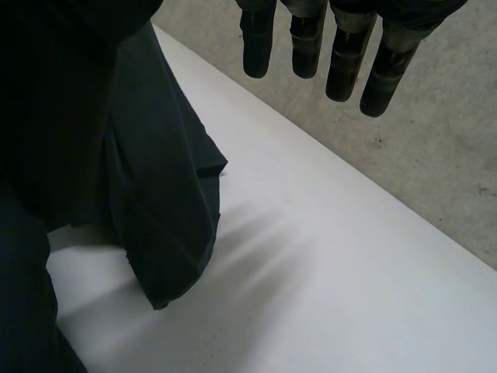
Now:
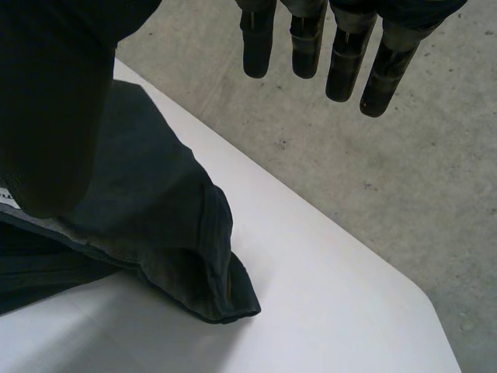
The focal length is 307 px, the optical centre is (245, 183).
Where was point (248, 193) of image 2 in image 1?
[345, 195]
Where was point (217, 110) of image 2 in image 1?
[306, 109]
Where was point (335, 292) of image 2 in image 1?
[454, 310]
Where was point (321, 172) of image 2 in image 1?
[423, 174]
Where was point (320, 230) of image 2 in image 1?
[424, 238]
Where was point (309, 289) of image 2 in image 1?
[426, 304]
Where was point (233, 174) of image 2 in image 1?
[328, 175]
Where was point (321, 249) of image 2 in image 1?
[429, 260]
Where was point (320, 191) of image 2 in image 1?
[421, 194]
